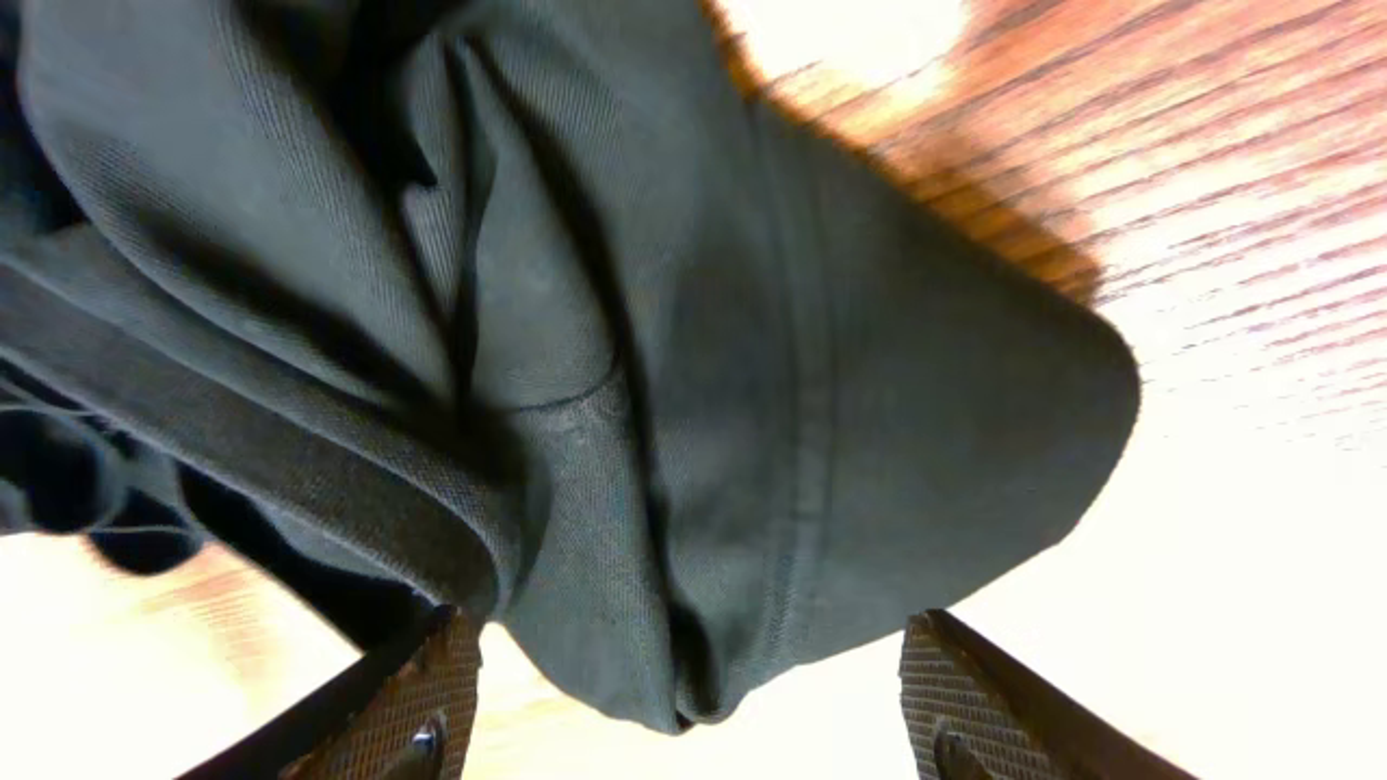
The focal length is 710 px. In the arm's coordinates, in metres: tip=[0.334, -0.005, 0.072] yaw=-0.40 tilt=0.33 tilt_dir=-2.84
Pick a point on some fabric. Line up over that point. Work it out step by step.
Fabric: pixel (599, 378)
Going straight down, the gripper lands at: (761, 402)
Error right in the picture ≈ -0.031 m
Error up in the picture ≈ 0.002 m
Picture right, in the arm's axes = (cos(yaw), sin(yaw)) = (cos(-0.40), sin(-0.40)) = (0.921, -0.389)
Picture up, in the arm's axes = (-sin(yaw), cos(yaw)) = (0.389, 0.921)
Move = error right × picture right + error up × picture up = -0.031 × (0.921, -0.389) + 0.002 × (0.389, 0.921) = (-0.028, 0.014) m
New position = tip + move = (0.334, -0.005) + (-0.028, 0.014) = (0.306, 0.009) m
Length of the move = √((-0.028)² + 0.014²) = 0.031 m
Lined up before moving (within 0.02 m)? 0.031 ≥ 0.02, so no
